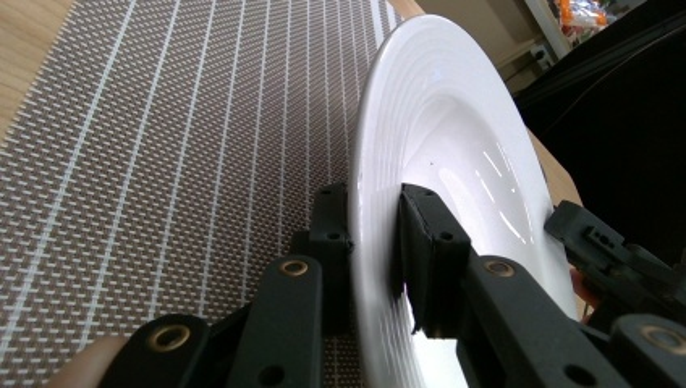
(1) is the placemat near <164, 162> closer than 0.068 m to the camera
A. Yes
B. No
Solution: B
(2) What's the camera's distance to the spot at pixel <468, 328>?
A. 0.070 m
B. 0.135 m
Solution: A
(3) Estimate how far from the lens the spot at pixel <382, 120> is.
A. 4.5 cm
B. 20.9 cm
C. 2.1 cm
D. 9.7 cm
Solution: D
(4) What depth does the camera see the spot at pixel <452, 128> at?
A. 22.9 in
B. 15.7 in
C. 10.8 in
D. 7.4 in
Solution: D
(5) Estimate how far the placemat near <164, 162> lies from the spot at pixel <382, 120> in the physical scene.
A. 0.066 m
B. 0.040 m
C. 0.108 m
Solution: A
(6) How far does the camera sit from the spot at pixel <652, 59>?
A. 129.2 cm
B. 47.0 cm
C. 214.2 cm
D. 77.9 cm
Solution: A
